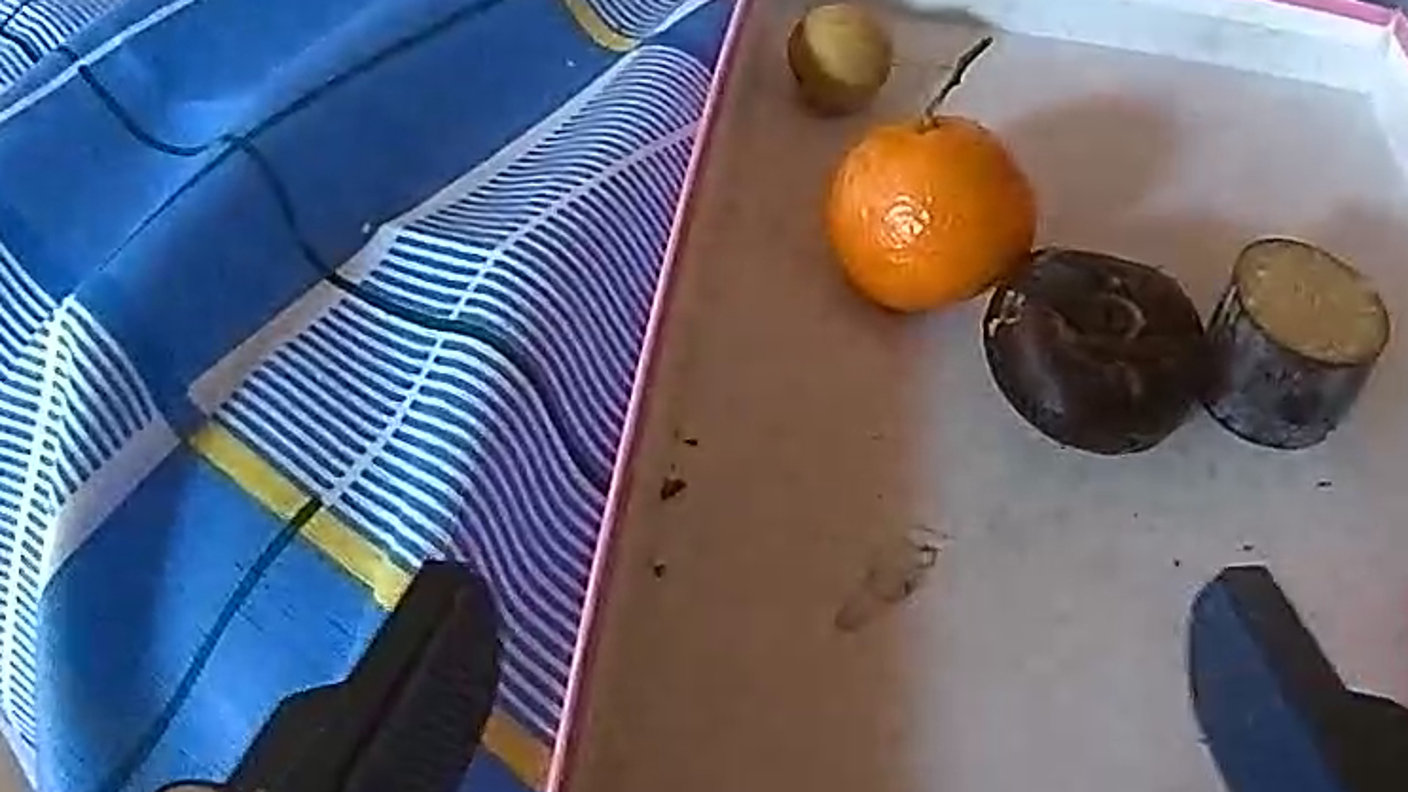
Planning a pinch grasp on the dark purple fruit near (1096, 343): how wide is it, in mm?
42mm
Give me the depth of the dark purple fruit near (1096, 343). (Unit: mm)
205mm
